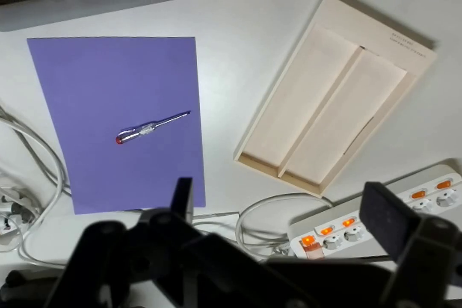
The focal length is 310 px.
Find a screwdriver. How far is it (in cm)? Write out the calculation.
Location: (130, 133)
Endpoints: (115, 139), (190, 111)
Span in the image = sqrt((190 - 115)^2 + (139 - 111)^2) = 80 px
True span: about 14.4 cm
Depth = focal length * true span / span in the image = 310 * 14.4 / 80 = 55.8 cm
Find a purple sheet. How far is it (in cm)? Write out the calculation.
Location: (118, 81)
Endpoints: (54, 126), (200, 117)
Span in the image = sqrt((200 - 54)^2 + (126 - 117)^2) = 146 px
True span: about 25.7 cm
Depth = focal length * true span / span in the image = 310 * 25.7 / 146 = 54.6 cm
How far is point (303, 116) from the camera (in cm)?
52.4
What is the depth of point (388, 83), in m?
0.489
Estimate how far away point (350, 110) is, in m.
0.513
